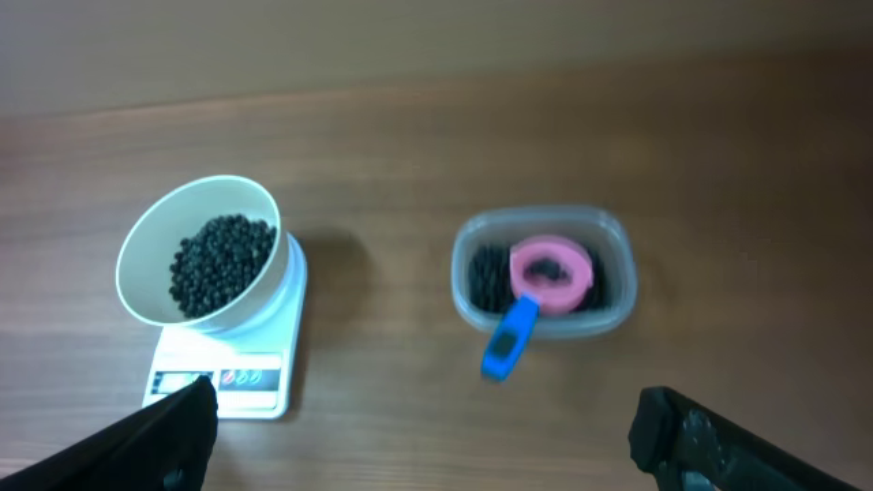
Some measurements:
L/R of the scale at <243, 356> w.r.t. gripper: left
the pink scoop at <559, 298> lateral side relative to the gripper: right
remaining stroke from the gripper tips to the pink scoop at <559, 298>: 262 mm
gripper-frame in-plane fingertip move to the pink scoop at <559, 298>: 110 mm to the right; 132 mm down
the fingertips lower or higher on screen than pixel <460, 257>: lower
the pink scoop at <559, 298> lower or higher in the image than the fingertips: higher
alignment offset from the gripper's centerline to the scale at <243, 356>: 195 mm to the left; 221 mm down
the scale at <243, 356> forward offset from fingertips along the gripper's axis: 290 mm
